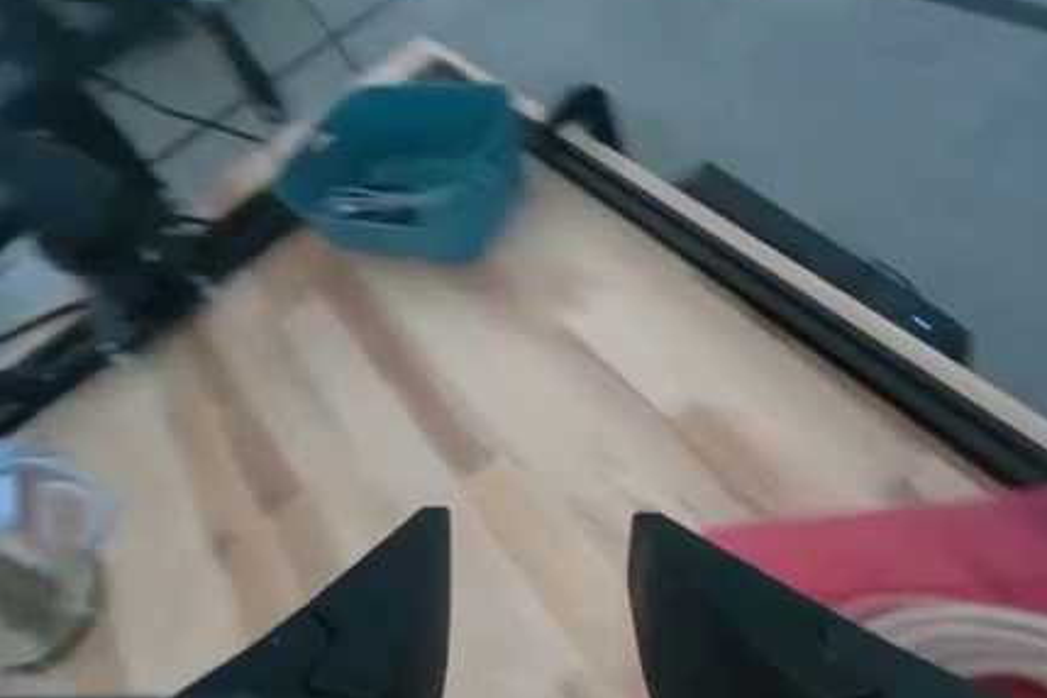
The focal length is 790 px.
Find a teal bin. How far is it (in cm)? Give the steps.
Position in the image: (413, 181)
Opposite edges: (281, 172), (523, 172)
Size in the image = 523 - 281 = 242 px
Real size ≈ 21.9 cm
Depth = focal length × real size / size in the image = 790 × 21.9 / 242 = 71.5 cm
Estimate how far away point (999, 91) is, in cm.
171.9
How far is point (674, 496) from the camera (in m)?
0.473
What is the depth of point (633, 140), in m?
2.067
